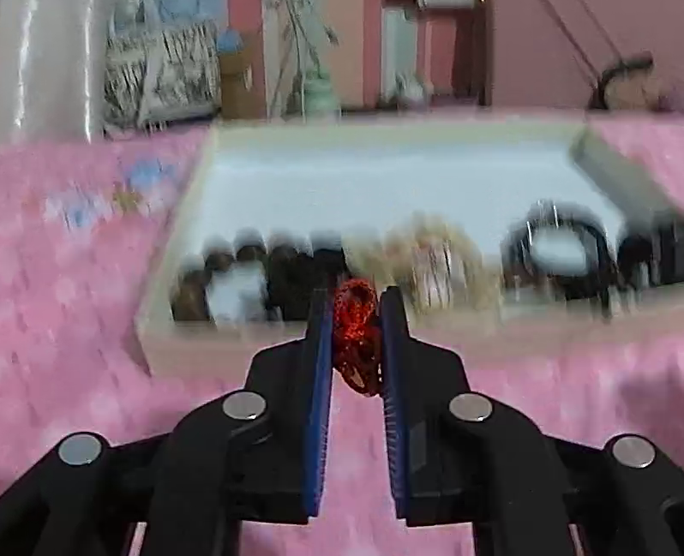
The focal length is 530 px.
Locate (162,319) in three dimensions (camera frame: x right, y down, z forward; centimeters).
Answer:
(-8.8, 2.3, 25.3)

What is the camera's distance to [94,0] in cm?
57.2

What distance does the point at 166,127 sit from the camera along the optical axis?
800mm

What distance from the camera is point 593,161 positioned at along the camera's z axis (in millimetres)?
409

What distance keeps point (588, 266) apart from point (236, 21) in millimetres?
1080

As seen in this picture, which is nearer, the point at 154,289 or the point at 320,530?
the point at 320,530

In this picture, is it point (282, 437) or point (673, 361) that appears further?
point (673, 361)

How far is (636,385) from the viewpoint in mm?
232

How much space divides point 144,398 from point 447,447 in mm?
191

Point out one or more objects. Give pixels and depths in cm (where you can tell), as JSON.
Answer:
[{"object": "red knotted cord ornament", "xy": [357, 337]}, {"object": "white tray", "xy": [207, 349], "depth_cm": 23.0}, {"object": "pale bead bracelet", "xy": [429, 263]}]

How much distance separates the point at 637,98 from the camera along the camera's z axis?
108.6 centimetres

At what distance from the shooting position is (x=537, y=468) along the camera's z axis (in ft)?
0.219

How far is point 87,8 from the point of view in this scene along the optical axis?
0.572 m

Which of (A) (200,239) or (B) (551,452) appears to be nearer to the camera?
(B) (551,452)

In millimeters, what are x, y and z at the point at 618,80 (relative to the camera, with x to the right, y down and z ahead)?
(687, -462, 1116)

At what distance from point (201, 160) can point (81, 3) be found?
41.1 centimetres

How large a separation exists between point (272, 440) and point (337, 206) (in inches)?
11.95

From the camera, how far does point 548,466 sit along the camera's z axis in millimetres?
67
